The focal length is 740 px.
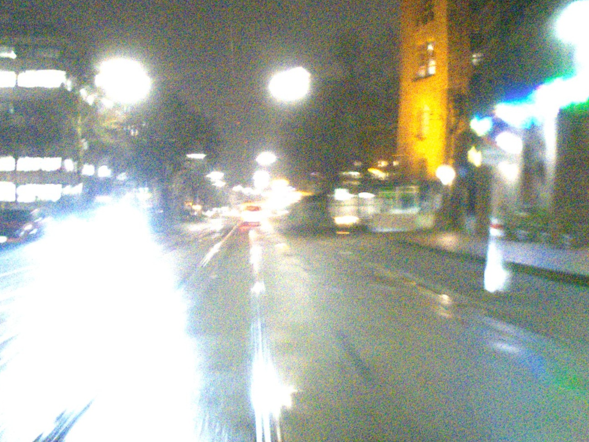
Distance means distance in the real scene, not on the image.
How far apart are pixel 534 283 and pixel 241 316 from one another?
723cm

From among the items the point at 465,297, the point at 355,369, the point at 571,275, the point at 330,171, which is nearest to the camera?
the point at 355,369

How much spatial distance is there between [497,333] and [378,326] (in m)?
1.57

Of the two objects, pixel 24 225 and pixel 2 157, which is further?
pixel 2 157

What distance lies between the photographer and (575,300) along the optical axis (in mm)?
12308

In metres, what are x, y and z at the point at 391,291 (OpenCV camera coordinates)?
(1.91, 1.33, 14.64)

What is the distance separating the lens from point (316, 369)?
729 cm

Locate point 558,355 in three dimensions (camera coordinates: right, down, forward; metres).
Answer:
(2.91, 1.42, 8.25)

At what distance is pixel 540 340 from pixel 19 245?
71.0 ft

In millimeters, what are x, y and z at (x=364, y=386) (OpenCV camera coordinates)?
(606, 1371, 6451)

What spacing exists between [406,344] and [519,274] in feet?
29.2

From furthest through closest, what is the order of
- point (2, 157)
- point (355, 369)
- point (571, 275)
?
point (2, 157)
point (571, 275)
point (355, 369)

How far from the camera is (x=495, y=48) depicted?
31.6 m

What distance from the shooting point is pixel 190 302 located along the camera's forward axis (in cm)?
1214

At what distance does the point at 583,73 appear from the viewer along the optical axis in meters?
14.0

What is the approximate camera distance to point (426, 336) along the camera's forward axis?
916 centimetres

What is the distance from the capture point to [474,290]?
14.2 meters

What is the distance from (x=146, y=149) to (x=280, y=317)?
60724 mm

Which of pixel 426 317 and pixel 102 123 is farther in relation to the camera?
pixel 102 123

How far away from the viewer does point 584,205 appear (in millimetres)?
23178

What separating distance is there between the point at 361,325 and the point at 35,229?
20411mm

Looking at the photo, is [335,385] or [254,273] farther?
[254,273]

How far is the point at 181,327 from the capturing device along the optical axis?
9702 mm
